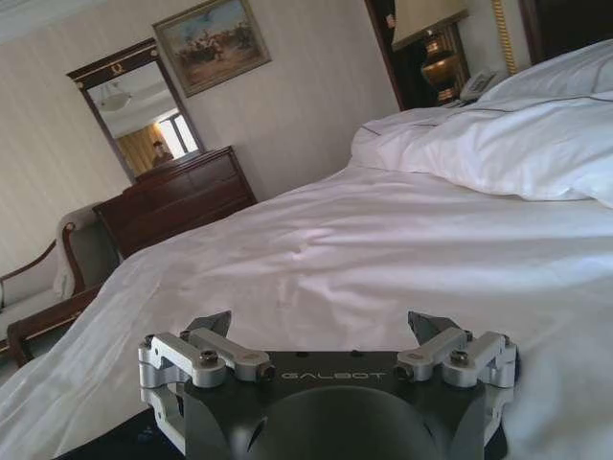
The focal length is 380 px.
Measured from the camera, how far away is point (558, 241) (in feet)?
1.518

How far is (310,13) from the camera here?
318.7 cm

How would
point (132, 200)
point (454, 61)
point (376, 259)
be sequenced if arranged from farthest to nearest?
point (132, 200) > point (454, 61) > point (376, 259)

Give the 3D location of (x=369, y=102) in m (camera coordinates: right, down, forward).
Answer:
(0.608, -1.199, 3.427)

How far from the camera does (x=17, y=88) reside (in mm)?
2972

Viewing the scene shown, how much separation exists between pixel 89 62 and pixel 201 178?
4.436ft

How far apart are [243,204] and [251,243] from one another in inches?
81.06

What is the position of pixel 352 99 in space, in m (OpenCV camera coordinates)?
(0.455, -1.216, 3.401)

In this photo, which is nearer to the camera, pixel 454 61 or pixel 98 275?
pixel 454 61

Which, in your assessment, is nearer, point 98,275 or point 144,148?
point 98,275

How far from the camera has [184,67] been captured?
122.81 inches

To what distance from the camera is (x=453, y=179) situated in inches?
31.78

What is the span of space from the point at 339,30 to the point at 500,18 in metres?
1.665

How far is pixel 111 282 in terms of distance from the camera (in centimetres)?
129.1

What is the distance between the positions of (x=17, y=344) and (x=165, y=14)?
8.868 ft

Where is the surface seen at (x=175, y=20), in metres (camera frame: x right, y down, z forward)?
(-1.036, -1.733, 3.030)

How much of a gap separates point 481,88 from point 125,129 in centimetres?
269.9

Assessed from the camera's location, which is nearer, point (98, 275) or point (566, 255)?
point (566, 255)

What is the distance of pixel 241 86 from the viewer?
3239 mm

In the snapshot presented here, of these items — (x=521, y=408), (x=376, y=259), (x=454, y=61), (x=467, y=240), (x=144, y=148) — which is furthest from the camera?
(x=144, y=148)

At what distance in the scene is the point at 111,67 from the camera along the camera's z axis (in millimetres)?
2959

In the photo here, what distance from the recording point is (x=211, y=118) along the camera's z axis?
3259 millimetres

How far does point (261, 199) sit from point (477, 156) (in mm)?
2867
